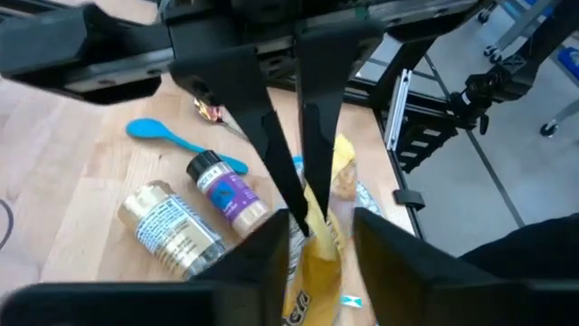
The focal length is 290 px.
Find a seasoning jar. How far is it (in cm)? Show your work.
Location: (179, 239)
Edges: (150, 251), (191, 210)
Size in the image = sqrt((191 - 150)**2 + (251 - 210)**2) = 58 px
Actual size ~ 5.6 cm
Depth = focal length * actual size / size in the image = 290 * 5.6 / 58 = 28.0 cm
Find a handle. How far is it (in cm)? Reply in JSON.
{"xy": [244, 168], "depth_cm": 41.7}
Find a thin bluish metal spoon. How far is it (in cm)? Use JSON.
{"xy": [147, 128], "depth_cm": 39.6}
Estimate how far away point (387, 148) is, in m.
0.56
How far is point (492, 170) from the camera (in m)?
2.18
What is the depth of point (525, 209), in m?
2.03
